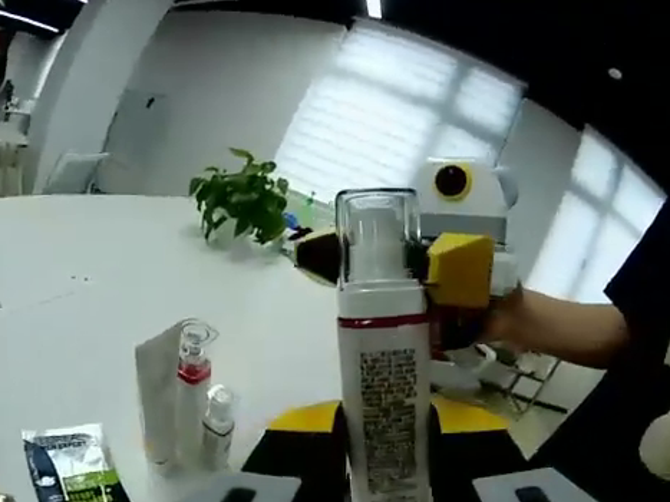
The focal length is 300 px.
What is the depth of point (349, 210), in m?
0.098
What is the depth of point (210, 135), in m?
2.279
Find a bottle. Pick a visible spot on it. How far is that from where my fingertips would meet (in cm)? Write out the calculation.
Where the fingertips would meet: pixel (375, 383), depth: about 12.4 cm
Bottle: pixel (385, 352), depth: about 9.3 cm
Ahead = object depth - fingertip depth = 9.3 - 12.4 = -3.1 cm
Right of the fingertips: about 0.4 cm
Down from the fingertips: about -2.4 cm
Straight-line distance = sqrt(ahead^2 + right^2 + down^2) = sqrt((-3.1)^2 + 0.4^2 + (-2.4)^2) = 3.9 cm
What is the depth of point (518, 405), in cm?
242.5
